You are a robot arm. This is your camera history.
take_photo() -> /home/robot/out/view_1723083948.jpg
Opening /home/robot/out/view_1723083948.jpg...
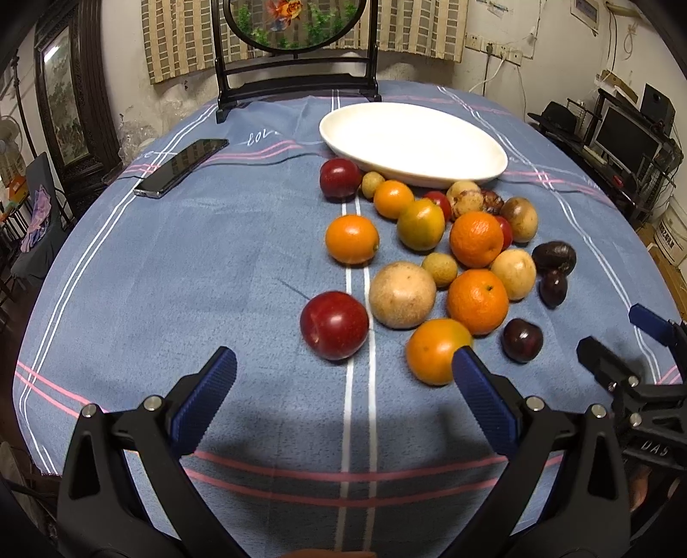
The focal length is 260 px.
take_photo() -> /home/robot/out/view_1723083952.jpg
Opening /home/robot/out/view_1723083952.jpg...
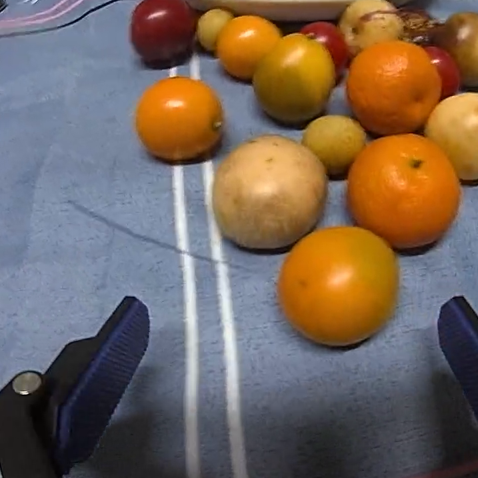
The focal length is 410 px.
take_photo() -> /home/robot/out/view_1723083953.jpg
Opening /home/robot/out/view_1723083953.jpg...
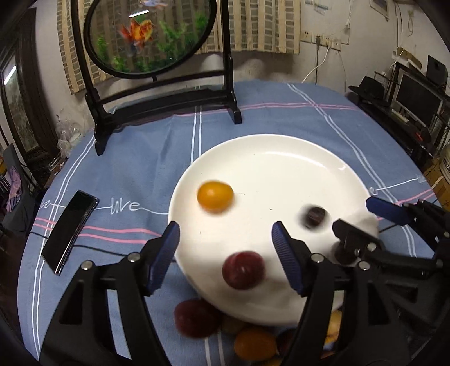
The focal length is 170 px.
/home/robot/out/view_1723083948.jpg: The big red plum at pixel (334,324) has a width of 3.7 centimeters.
